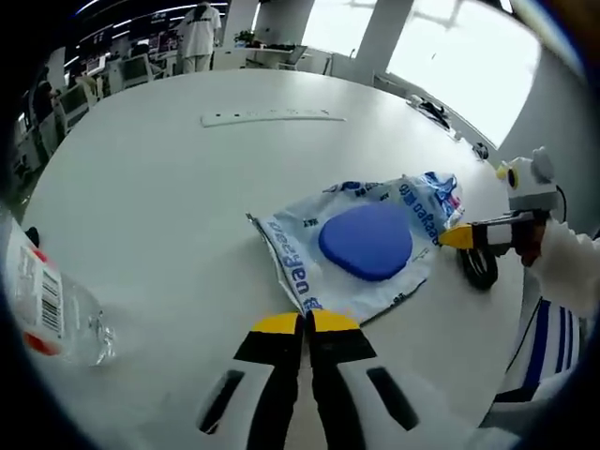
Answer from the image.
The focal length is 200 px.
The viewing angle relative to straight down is 39°.
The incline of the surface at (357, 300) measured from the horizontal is 16°.
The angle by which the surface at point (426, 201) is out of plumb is 65°.
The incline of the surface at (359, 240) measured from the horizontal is 1°.
